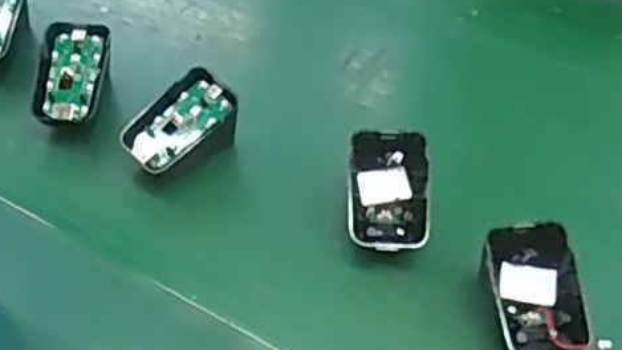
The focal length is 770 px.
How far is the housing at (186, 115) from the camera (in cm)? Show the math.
Edges: (140, 167), (230, 88)
Physical span ≈ 7.4 cm
Apparent span = √((230 − 140)² + (167 − 88)²) = 120 px
Depth = focal length × physical span ÷ apparent span = 770 × 7.4 ÷ 120 = 47.5 cm
